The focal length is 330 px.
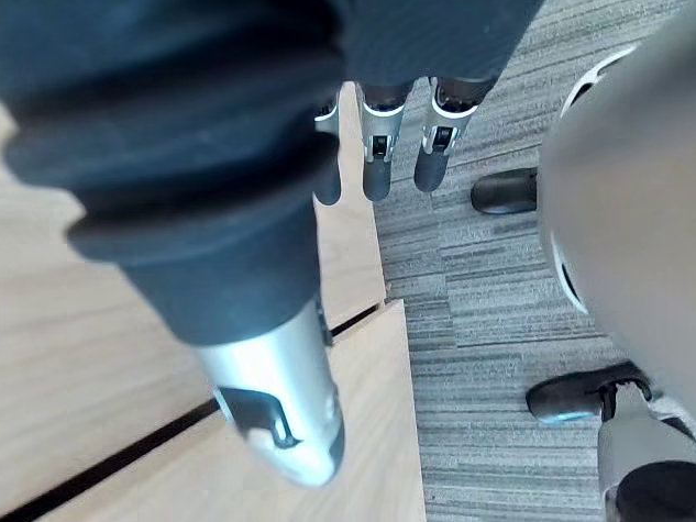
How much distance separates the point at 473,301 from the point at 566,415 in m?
0.226

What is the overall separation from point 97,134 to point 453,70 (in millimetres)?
64

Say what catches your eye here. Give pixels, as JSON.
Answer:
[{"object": "ajar door", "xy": [371, 437]}]

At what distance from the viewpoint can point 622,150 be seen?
0.176 meters

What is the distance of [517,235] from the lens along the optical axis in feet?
1.884

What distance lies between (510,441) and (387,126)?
0.643 meters

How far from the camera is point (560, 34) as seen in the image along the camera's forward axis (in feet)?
1.793

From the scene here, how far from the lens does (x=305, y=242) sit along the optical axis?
5.3 cm

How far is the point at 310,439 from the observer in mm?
64

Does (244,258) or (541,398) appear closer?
(244,258)

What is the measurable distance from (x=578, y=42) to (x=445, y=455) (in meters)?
0.732

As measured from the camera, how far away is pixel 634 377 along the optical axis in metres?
0.510

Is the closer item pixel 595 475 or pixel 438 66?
pixel 438 66

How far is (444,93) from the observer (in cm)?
11.7

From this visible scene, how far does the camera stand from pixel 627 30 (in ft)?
1.702

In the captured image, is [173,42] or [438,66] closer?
[173,42]

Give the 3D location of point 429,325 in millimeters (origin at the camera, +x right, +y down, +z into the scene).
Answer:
(152, 122, 628)

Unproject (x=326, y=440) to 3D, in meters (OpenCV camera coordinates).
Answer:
(-0.005, 0.037, 0.067)
